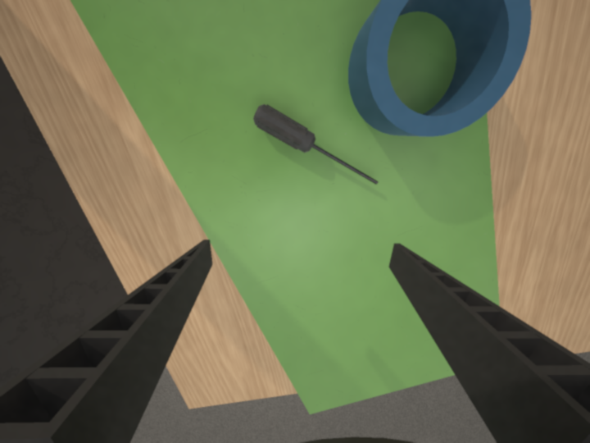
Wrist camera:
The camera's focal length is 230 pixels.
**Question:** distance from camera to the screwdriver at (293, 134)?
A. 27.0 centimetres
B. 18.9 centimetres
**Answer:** B

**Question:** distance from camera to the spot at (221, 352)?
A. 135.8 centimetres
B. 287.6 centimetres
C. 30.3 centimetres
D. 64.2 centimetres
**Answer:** C

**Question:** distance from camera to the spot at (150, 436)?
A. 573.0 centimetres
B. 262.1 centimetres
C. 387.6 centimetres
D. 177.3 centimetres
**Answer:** D

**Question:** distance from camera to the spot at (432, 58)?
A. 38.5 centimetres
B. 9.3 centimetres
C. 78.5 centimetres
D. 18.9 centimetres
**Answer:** D

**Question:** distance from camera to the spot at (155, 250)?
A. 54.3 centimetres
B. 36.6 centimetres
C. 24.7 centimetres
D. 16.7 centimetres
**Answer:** C

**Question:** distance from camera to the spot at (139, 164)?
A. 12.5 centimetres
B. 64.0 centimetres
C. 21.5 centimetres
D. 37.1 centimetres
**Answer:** C

